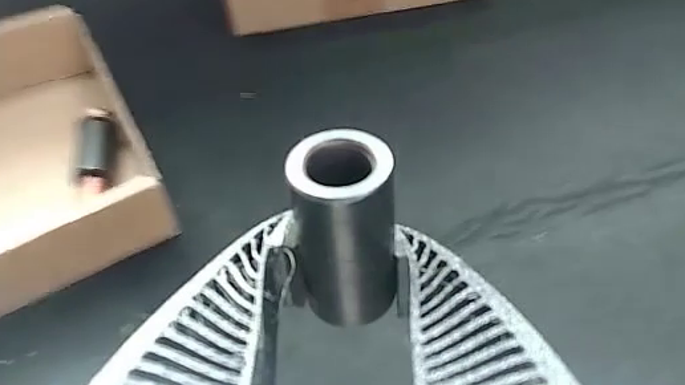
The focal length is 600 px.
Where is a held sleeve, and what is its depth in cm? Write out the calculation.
Pixel: (343, 264)
Endpoints: (335, 129), (342, 326)
Span in the image = sqrt((342 - 335)^2 + (326 - 129)^2) = 197 px
Real span ≈ 4.1 cm
Depth = focal length * real span / span in the image = 600 * 4.1 / 197 = 12.5 cm
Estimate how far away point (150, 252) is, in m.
0.293
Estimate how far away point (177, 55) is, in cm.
39.9
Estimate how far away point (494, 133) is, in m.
0.351
